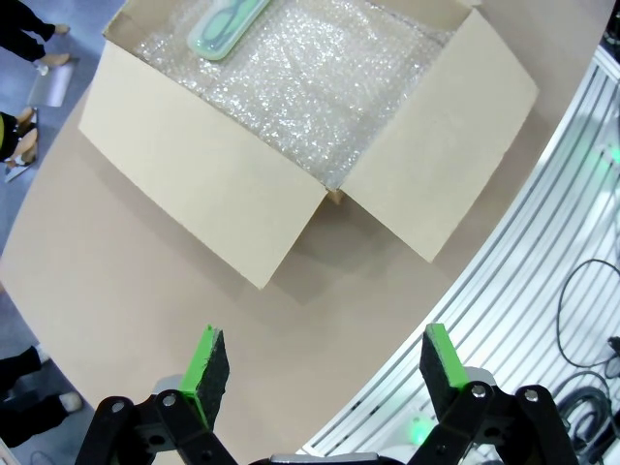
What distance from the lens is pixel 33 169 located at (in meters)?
1.522

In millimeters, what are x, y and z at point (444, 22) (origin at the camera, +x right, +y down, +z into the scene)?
(158, -253, 337)

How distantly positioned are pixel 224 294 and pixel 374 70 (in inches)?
13.02

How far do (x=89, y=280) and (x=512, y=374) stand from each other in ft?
2.309

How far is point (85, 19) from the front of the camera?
151.0cm

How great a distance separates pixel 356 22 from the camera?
390 mm

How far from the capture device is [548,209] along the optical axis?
50.7 centimetres

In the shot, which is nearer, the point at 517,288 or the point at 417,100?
the point at 417,100

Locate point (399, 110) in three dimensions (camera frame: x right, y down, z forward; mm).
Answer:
(78, -110, 285)

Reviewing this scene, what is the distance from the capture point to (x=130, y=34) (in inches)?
14.61

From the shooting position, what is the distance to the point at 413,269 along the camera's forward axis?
393 mm

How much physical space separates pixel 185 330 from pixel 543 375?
601 millimetres

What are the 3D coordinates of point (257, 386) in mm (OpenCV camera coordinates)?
(-66, 188, 415)

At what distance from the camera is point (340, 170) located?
38.9 centimetres

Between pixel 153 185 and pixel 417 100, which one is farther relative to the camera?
pixel 153 185

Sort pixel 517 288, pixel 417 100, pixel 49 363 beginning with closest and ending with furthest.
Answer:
1. pixel 417 100
2. pixel 517 288
3. pixel 49 363

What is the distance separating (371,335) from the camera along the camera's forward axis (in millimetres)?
398

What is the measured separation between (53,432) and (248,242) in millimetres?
2214

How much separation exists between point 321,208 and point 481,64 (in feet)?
0.789

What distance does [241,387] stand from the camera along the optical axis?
1.371 feet

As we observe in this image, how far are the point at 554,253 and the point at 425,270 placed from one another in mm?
311

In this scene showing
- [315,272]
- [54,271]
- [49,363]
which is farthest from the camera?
[49,363]

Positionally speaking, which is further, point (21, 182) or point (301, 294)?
point (21, 182)
